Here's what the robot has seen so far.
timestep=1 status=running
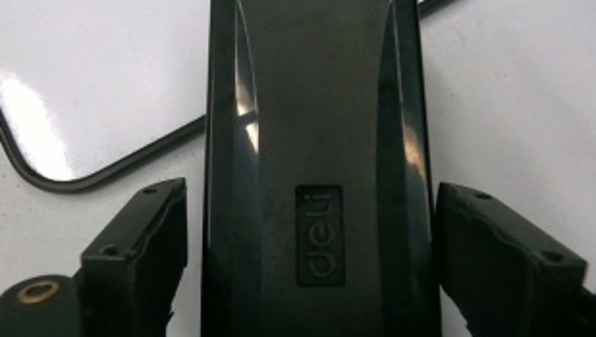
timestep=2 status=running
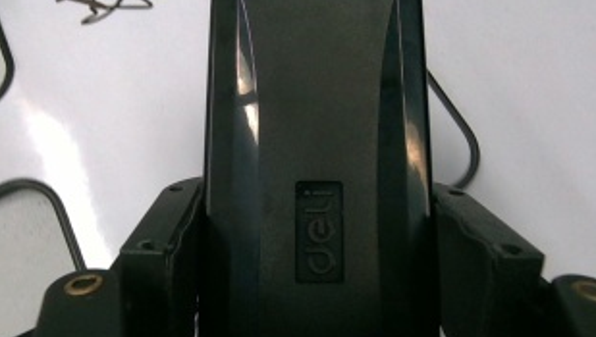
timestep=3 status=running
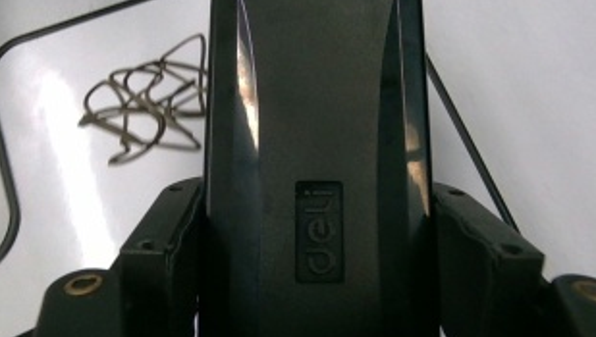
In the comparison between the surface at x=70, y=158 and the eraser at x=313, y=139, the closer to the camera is the eraser at x=313, y=139.
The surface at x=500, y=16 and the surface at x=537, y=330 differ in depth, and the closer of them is the surface at x=537, y=330.
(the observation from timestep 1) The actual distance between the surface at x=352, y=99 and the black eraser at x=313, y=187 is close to 22 mm.
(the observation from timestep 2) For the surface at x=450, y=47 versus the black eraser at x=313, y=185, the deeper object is the surface at x=450, y=47.
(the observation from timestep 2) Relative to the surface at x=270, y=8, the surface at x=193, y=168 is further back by 83 mm.
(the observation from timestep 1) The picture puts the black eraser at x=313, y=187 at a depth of 90 mm.
